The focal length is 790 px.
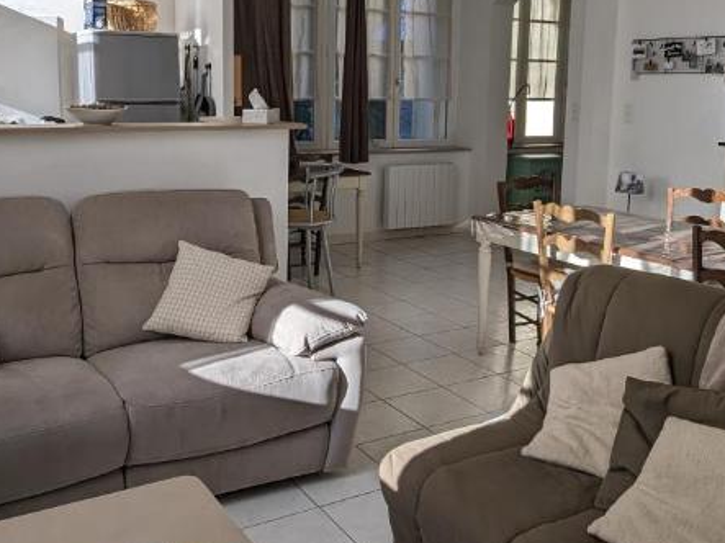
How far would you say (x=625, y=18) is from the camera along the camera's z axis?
5638 mm

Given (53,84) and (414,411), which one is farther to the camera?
(53,84)

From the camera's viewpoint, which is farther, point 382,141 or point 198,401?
point 382,141

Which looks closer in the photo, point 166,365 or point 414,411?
point 166,365

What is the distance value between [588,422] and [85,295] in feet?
6.02

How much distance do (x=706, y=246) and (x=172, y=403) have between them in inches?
82.9

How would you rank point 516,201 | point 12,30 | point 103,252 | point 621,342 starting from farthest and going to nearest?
point 516,201
point 12,30
point 103,252
point 621,342

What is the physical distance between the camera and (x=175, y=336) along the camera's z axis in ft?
9.62

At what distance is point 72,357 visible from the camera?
9.16ft

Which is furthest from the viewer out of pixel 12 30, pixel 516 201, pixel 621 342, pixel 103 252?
pixel 516 201

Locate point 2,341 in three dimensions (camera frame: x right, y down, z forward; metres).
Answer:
(-1.22, 0.23, 2.70)

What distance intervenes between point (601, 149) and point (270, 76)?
102 inches

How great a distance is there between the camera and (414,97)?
7.25 m

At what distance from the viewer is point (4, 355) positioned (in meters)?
2.70

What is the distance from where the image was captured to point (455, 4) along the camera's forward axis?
7237 mm

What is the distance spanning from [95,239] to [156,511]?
145cm

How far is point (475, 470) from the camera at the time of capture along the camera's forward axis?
6.52 ft

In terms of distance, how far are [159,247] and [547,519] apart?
186 centimetres

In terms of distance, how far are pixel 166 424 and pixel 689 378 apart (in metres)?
1.51

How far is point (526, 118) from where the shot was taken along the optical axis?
7.69 metres

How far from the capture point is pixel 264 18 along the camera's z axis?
19.3ft

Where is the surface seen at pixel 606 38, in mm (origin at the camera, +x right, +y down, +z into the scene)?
(1819, -1748, 5753)

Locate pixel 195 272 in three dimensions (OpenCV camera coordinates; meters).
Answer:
(-0.63, 0.00, 2.97)
